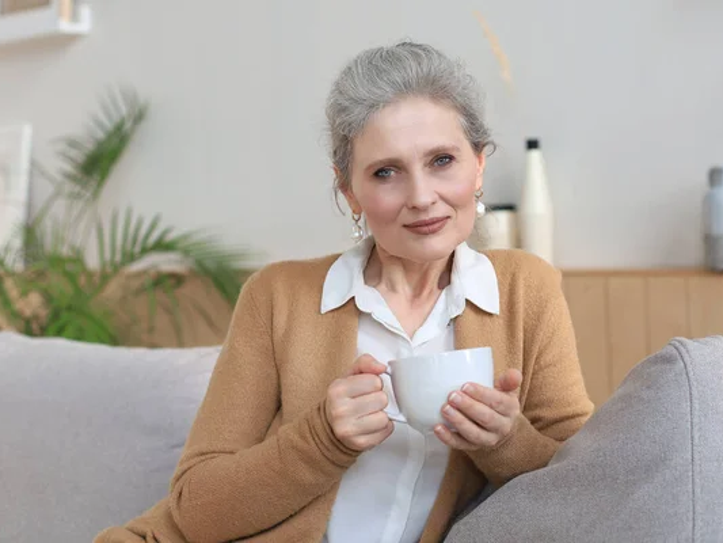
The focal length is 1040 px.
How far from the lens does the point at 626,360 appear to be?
2432 mm

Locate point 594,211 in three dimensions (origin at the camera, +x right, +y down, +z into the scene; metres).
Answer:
(0.58, -0.15, 2.56)

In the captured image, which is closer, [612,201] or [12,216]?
[612,201]

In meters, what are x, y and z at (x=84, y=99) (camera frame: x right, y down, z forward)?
(-0.98, -0.61, 3.69)

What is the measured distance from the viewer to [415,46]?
143 cm

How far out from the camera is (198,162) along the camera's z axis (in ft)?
11.1

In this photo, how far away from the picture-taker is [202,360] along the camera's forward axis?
1.90 meters

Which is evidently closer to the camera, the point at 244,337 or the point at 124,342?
the point at 244,337

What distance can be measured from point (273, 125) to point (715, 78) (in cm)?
136

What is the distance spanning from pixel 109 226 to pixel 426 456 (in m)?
2.46

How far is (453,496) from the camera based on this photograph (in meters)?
1.36

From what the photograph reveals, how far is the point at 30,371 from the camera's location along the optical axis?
6.40 ft

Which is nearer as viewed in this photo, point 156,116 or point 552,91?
point 552,91

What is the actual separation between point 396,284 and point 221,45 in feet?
6.68

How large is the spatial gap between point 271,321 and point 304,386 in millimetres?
113

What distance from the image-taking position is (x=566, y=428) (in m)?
1.39

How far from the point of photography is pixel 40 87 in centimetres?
385

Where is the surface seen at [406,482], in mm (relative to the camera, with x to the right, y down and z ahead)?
(60, 284, 1395)

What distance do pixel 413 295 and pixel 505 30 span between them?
4.55 ft

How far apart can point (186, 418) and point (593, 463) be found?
3.07 feet

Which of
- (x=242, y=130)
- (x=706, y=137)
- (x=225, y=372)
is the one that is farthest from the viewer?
(x=242, y=130)

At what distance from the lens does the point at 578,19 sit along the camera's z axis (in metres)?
2.55

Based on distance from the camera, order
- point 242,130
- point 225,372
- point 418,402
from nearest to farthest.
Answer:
point 418,402 < point 225,372 < point 242,130
